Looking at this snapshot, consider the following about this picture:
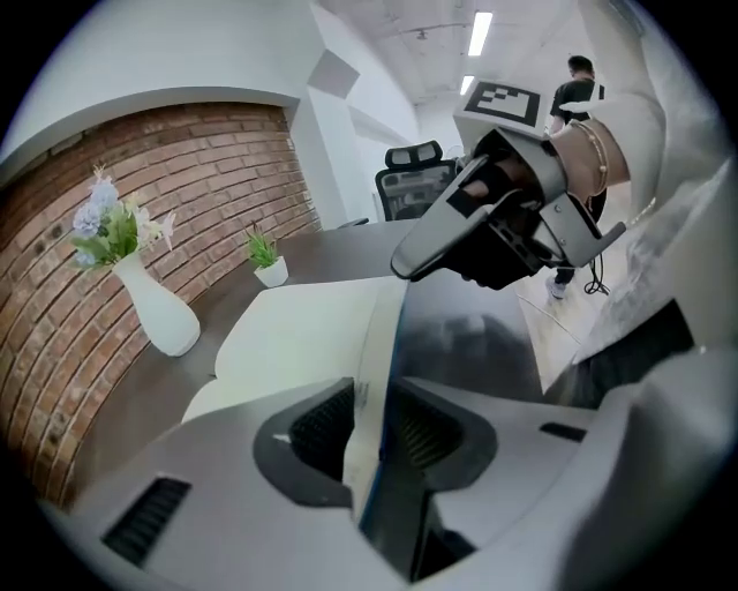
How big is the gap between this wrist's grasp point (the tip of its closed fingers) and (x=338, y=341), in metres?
0.08

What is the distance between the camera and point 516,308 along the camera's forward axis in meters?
0.17

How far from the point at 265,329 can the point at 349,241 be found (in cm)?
32.3

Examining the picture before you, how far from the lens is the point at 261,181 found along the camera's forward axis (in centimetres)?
63.7

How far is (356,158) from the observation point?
984mm

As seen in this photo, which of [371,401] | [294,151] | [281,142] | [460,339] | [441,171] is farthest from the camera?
[441,171]

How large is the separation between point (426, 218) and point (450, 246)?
0.086ft

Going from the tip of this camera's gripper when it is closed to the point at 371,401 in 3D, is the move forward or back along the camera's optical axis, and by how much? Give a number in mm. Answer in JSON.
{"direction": "forward", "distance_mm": 22}

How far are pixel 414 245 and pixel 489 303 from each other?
0.14 m

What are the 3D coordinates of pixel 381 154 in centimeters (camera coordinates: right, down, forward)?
(13.5, -182.6, 188.1)

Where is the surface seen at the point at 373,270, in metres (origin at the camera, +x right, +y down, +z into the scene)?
(0.004, -0.044, 0.304)

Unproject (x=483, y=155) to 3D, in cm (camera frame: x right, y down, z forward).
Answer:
(7.5, -9.4, 8.5)

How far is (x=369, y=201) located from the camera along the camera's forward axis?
46.33 inches

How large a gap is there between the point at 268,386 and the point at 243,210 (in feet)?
2.49

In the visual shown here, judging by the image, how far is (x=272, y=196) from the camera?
27.78 inches

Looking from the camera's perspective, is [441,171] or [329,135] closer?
[329,135]

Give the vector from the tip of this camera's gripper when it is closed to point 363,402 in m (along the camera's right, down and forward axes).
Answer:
(-0.014, 0.034, 0.020)

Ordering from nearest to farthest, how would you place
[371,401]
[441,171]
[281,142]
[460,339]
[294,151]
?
[371,401] < [460,339] < [281,142] < [294,151] < [441,171]

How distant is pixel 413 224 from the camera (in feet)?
1.54

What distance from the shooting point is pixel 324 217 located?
39.40 inches

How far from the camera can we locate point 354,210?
1019 mm

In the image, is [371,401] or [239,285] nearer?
[371,401]

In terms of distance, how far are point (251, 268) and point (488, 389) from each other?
64.9cm

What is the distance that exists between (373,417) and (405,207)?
115.1 cm

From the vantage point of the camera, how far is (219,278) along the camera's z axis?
20.78 inches

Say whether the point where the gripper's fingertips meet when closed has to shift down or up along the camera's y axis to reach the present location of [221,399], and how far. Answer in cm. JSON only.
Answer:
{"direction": "down", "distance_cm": 6.6}

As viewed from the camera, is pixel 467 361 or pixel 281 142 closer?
pixel 467 361
